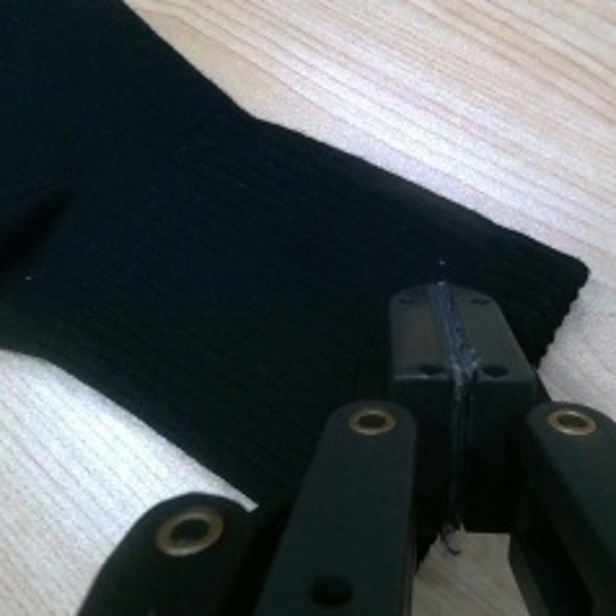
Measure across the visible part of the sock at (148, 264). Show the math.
True span ≈ 7.6 cm
Edges: (89, 382), (230, 103)
Apparent span = √((230 - 89)² + (382 - 103)²) = 313 px
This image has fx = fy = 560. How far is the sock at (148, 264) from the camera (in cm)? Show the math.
Distance from the camera = focal length · true span / apparent span = 560 · 7.6 / 313 = 13.6 cm
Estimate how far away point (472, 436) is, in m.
0.078
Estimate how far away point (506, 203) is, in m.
0.129
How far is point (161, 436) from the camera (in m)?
0.116
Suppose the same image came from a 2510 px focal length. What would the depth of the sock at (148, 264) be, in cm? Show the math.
Distance from the camera = focal length · true span / apparent span = 2510 · 7.6 / 313 = 60.9 cm
